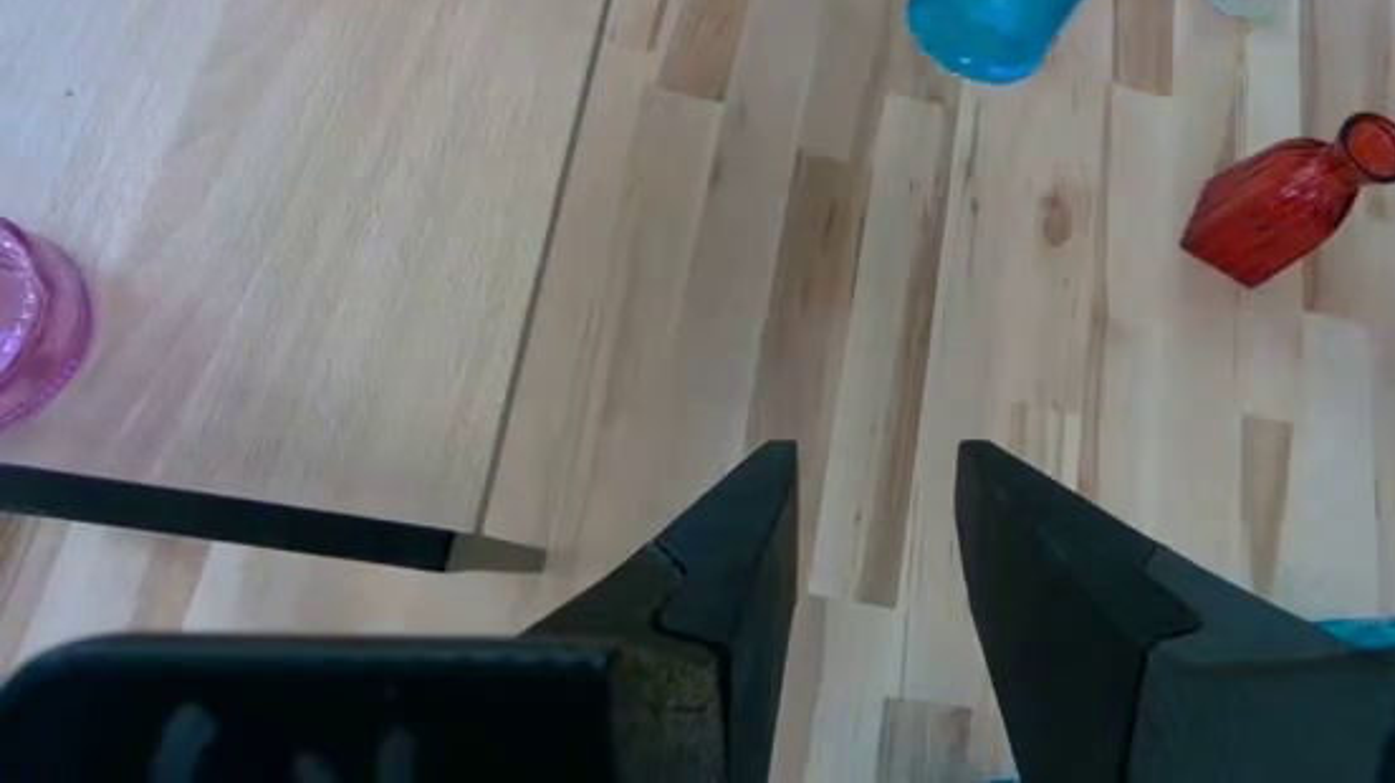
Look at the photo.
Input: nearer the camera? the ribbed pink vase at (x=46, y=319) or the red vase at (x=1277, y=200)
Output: ribbed pink vase
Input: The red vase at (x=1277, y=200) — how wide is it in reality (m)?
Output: 0.055
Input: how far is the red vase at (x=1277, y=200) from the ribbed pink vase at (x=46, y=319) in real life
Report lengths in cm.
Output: 50.0
